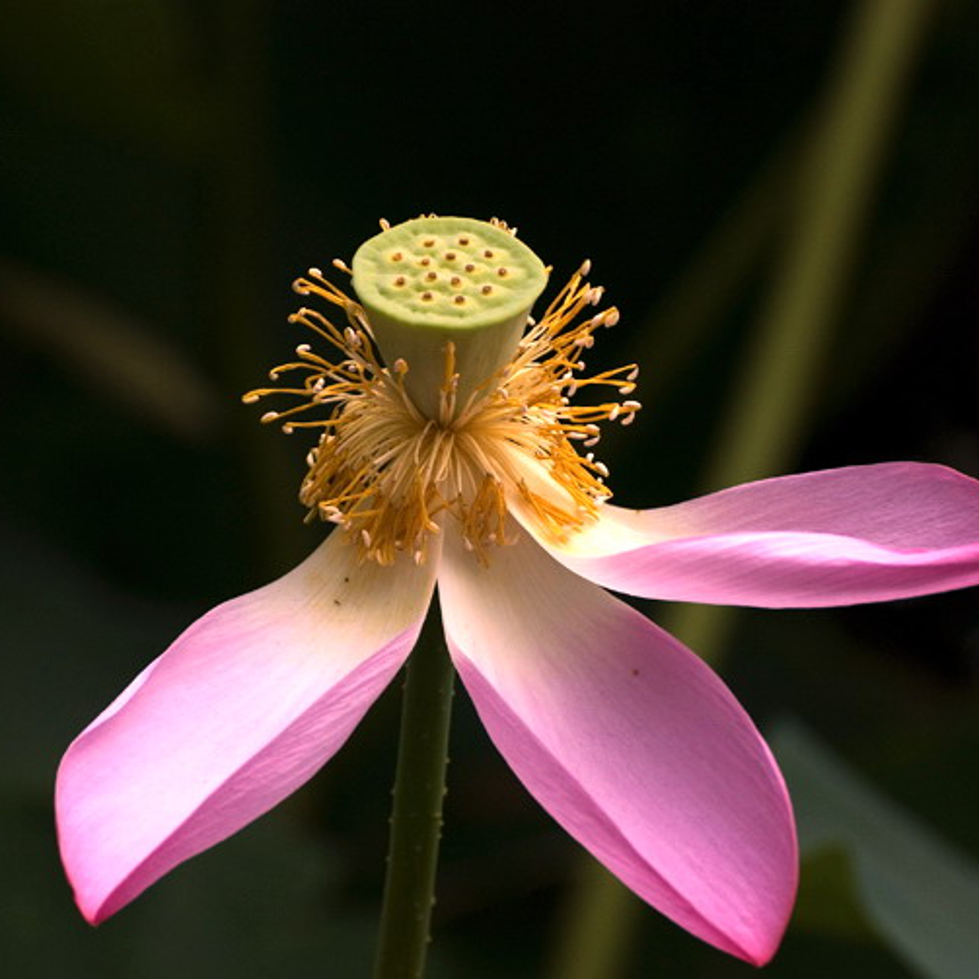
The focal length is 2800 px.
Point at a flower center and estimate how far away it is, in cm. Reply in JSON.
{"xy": [450, 421], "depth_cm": 49.5}
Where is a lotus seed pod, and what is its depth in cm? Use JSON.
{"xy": [446, 300], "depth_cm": 46.9}
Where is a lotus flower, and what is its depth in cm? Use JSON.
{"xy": [508, 600], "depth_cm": 47.3}
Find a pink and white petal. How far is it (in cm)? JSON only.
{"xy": [812, 542], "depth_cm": 43.7}
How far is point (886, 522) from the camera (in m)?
0.454
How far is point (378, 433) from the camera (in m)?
0.501
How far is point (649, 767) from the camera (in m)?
0.436
